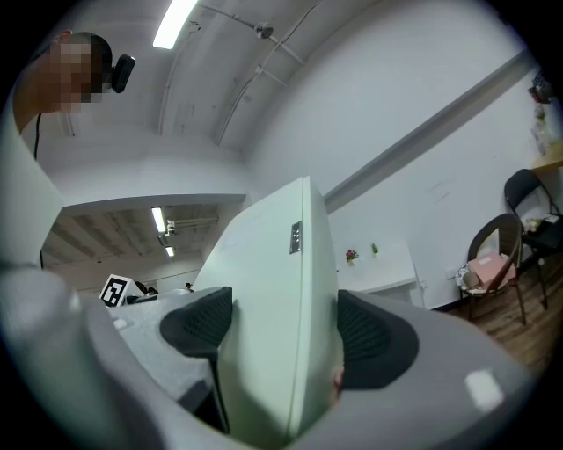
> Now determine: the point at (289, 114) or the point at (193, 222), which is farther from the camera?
Of the point at (289, 114) and the point at (193, 222), the one sitting further away is the point at (193, 222).
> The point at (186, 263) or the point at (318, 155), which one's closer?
Comparing the point at (318, 155) and the point at (186, 263), the smaller distance from the camera belongs to the point at (318, 155).
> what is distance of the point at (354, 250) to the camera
Along the camera's viewing axis, the point at (354, 250) is 120 cm out.
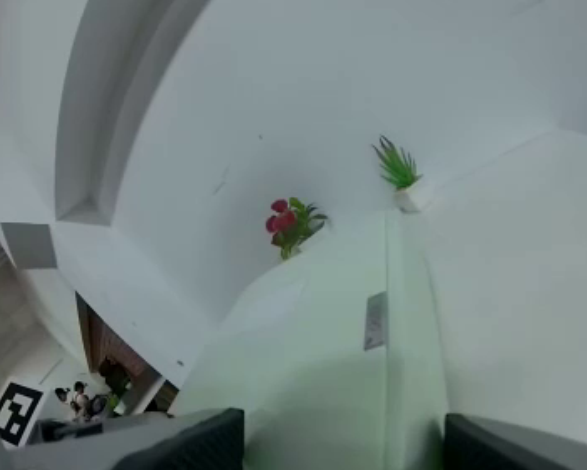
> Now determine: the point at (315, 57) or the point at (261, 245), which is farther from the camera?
Of the point at (315, 57) and the point at (261, 245), the one sitting further away is the point at (261, 245).
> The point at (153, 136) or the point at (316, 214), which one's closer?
Comparing the point at (316, 214) and the point at (153, 136), the smaller distance from the camera belongs to the point at (316, 214).
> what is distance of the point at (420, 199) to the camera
Along the camera's viewing axis, the point at (420, 199) is 39 cm out.
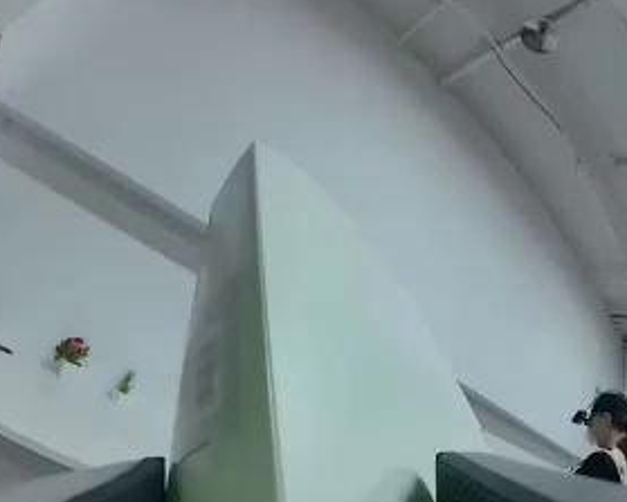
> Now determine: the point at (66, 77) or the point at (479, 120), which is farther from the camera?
Of the point at (66, 77) and the point at (479, 120), the one sitting further away is the point at (479, 120).
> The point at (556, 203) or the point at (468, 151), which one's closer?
Comparing the point at (468, 151) and the point at (556, 203), the smaller distance from the camera belongs to the point at (468, 151).
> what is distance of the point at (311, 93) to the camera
Along the camera's viewing axis, the point at (311, 93) is 159 cm out.
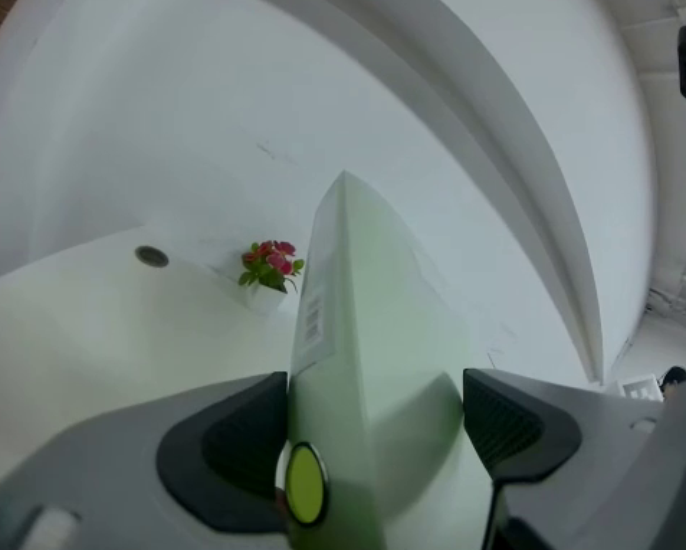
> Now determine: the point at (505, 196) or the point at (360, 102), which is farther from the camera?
Of the point at (505, 196) and the point at (360, 102), the one sitting further away is the point at (505, 196).
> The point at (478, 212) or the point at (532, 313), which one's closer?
Comparing the point at (532, 313) and the point at (478, 212), the smaller distance from the camera belongs to the point at (478, 212).
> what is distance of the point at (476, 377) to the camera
Along the camera's viewing axis, the point at (476, 377) is 7 cm out.
